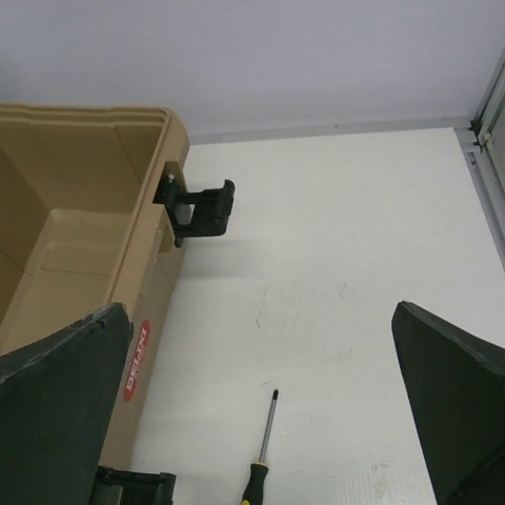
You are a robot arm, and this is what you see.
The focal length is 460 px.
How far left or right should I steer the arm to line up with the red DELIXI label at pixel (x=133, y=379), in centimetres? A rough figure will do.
left by 12 centimetres
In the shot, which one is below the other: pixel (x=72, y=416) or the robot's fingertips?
pixel (x=72, y=416)
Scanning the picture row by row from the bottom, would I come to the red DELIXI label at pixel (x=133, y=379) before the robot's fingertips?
yes
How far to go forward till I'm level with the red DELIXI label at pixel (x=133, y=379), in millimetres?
100 millimetres
